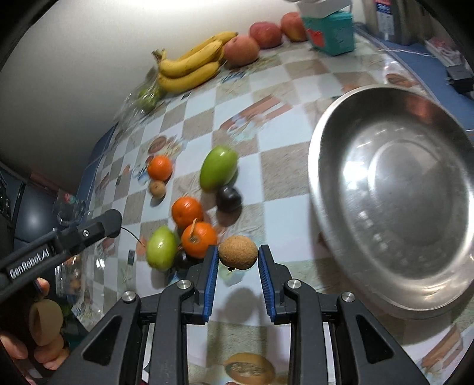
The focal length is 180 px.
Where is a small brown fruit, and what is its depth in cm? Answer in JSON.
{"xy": [237, 251], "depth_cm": 11.3}
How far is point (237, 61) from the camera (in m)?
0.278
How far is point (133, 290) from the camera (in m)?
0.226
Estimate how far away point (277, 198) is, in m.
0.177
